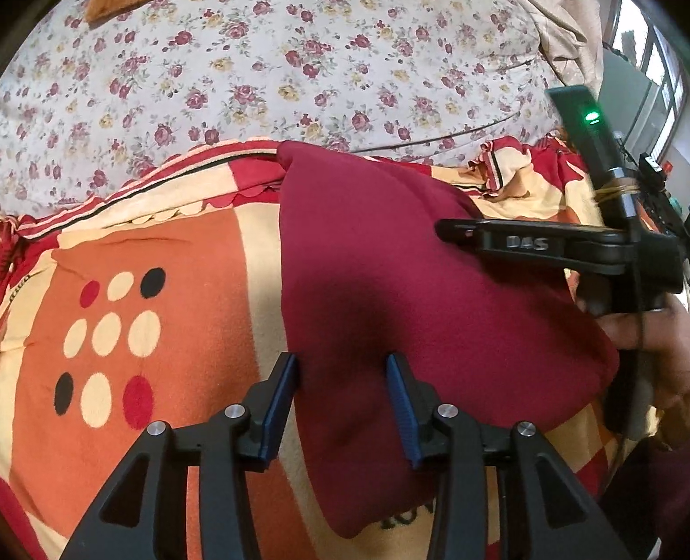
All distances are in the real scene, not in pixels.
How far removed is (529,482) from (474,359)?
0.293 feet

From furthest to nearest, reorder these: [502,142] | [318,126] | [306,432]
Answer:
1. [502,142]
2. [318,126]
3. [306,432]

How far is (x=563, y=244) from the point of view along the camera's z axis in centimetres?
9.7

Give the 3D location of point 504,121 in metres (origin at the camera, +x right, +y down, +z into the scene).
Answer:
(0.299, -0.301, 0.382)

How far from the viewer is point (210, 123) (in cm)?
26.2

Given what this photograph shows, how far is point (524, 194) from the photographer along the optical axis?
35.3cm

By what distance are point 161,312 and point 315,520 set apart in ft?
0.549

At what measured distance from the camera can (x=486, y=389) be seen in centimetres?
11.8

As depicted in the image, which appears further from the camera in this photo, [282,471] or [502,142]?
[502,142]

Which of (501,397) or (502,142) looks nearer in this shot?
(501,397)

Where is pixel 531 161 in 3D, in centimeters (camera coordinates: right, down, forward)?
(32.3, -21.0, 35.5)

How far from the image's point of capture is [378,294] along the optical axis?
13.8 centimetres

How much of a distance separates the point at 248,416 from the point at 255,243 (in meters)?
0.177

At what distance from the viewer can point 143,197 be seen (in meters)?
0.252

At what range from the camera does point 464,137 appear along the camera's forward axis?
37.5cm

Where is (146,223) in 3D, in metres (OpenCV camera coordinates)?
(-0.230, -0.068, 0.248)

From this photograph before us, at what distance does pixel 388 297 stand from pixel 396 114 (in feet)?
1.043

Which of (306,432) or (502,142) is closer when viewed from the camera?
(306,432)

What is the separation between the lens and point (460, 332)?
13.3 centimetres

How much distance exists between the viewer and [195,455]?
59 millimetres

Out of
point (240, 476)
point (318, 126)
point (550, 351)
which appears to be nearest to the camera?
point (240, 476)

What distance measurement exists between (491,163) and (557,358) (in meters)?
0.360

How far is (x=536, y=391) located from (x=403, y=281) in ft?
0.331
